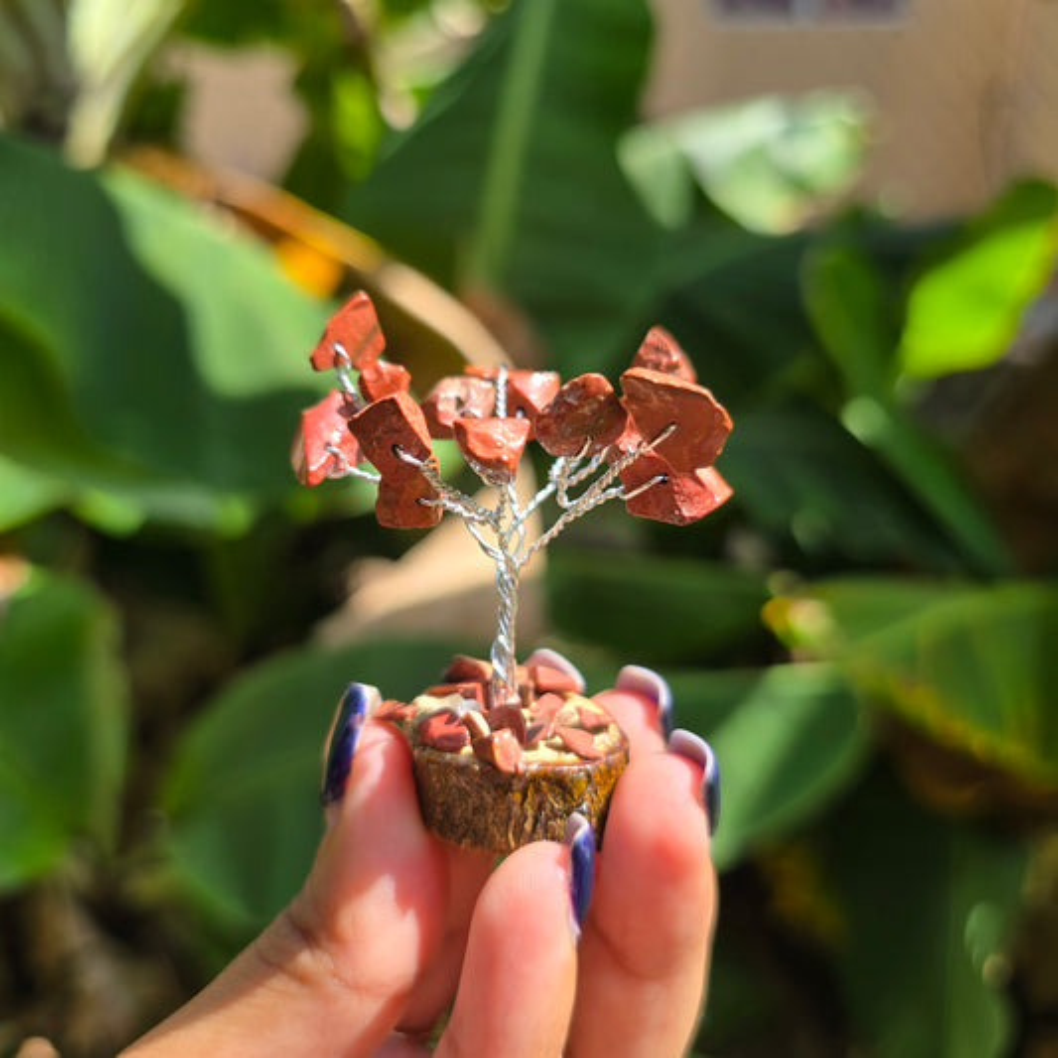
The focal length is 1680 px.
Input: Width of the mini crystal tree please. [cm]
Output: 4.9 cm
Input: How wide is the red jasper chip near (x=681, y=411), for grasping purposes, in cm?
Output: 0.9 cm
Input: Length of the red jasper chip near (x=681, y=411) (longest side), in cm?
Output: 1.4 cm
